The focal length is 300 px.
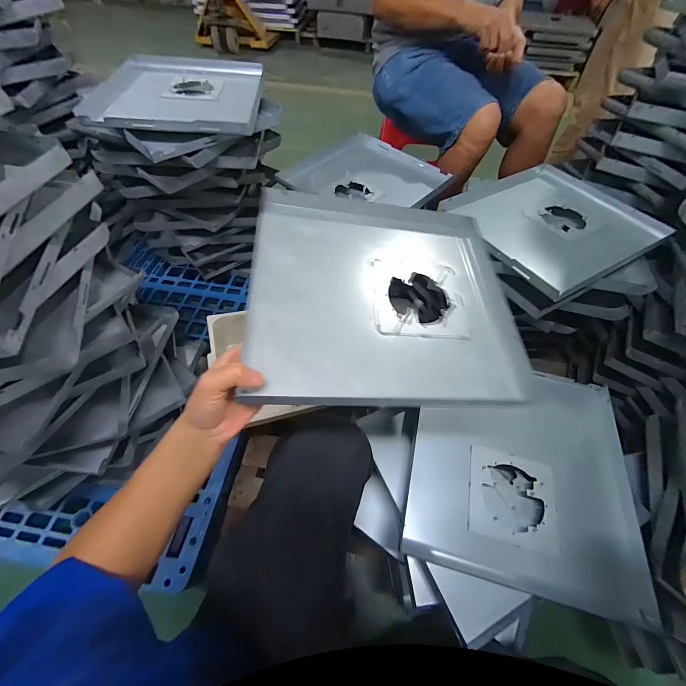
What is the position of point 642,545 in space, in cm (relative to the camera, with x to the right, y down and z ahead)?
(40.7, 27.5, 41.3)

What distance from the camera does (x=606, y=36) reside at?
95.3 cm

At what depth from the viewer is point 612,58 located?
3.056 ft

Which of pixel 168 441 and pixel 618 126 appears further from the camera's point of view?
pixel 618 126

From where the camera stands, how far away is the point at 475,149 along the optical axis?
76.7cm

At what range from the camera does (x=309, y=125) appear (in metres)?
2.057

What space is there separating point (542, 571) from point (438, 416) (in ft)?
0.793

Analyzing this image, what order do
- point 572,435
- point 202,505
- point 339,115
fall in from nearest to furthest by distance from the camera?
point 572,435 < point 202,505 < point 339,115

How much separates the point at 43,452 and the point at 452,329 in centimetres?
63.3

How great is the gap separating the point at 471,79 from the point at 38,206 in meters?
0.890

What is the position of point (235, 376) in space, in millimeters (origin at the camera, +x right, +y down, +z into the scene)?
(-106, 33, 298)

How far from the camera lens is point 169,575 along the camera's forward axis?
56.1 cm

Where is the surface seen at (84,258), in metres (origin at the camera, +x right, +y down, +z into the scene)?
(-0.371, -0.122, 0.435)

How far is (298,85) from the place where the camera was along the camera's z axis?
190.3 centimetres

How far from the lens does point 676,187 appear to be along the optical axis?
0.616 m

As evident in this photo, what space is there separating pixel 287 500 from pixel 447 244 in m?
0.464

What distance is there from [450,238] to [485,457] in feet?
1.207

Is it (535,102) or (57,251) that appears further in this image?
(535,102)

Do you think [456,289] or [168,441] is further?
[456,289]

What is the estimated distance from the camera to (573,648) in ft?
1.968

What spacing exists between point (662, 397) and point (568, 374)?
8.80 inches

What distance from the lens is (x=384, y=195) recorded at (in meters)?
0.745

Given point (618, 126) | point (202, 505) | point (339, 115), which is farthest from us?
point (339, 115)
